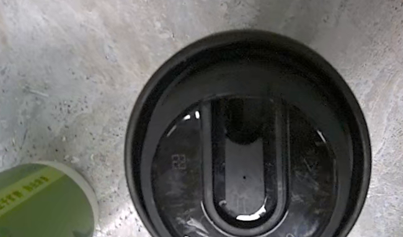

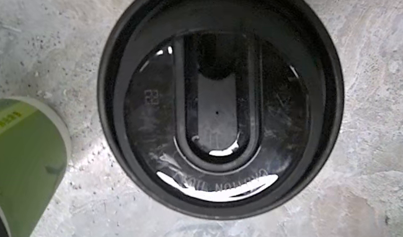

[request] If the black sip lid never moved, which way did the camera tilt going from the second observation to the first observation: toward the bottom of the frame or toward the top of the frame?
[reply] toward the top of the frame
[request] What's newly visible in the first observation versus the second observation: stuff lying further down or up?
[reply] up
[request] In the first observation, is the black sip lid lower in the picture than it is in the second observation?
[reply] yes
